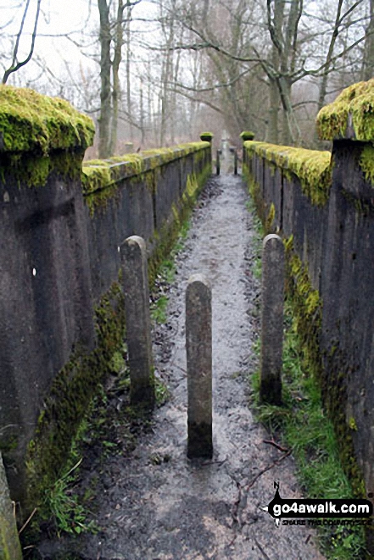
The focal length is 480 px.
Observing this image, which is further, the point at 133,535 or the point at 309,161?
the point at 309,161

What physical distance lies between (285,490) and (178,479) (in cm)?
64

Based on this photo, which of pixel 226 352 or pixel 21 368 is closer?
pixel 21 368

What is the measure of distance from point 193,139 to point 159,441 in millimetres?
34215

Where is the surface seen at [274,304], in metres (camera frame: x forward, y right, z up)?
(3.40, 0.62, -0.17)

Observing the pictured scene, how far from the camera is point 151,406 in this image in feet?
11.8

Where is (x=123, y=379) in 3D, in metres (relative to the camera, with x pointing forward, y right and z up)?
(3.92, -0.52, -0.81)

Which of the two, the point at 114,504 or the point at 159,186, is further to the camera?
the point at 159,186

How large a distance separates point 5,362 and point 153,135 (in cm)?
4333

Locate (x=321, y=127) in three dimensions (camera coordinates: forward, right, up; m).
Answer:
(3.07, 0.86, 0.97)

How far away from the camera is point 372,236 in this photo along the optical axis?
2338mm

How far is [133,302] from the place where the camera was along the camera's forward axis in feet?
11.3

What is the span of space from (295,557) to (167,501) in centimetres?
76

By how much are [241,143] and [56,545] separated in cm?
2616

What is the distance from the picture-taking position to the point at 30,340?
2.43 meters

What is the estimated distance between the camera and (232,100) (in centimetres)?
2444

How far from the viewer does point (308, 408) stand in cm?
343

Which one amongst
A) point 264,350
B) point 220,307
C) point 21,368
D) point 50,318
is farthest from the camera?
point 220,307

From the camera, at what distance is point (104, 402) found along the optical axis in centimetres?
360

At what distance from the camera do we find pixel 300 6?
40.7 ft

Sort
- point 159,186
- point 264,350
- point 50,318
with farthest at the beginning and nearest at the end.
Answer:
point 159,186
point 264,350
point 50,318

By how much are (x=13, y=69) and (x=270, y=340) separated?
825cm

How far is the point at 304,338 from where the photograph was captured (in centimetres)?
405
